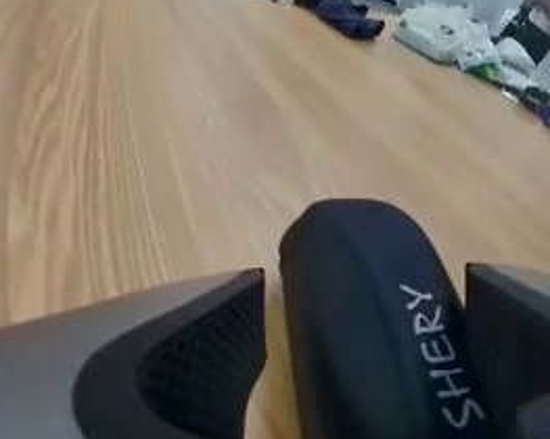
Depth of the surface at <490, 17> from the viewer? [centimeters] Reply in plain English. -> I'd say 340.6 cm.
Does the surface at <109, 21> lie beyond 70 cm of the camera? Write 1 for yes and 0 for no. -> 0
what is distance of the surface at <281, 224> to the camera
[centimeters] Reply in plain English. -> It's roughly 19.7 cm from the lens.
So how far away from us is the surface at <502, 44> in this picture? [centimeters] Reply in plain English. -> The depth is 50.4 cm.
